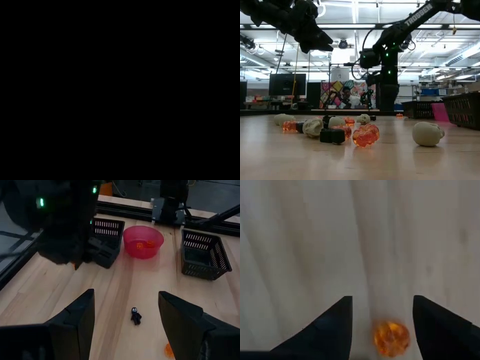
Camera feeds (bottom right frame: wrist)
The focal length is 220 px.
Of point <269, 236> and point <391, 355>, which sits deeper in the scene?
A: point <269, 236>
B: point <391, 355>
Answer:
B: point <391, 355>
Camera-to-orange trinket located at <390, 338> range?
A: 10 cm
B: 15 cm
C: 21 cm
Answer:
B: 15 cm
Depth reading at point <433, 257>?
A: 9 cm
B: 14 cm
C: 6 cm
D: 3 cm
Answer:
B: 14 cm
Guess how far point <252, 301> is from the lens.
A: 6 cm
B: 12 cm
Answer:
B: 12 cm
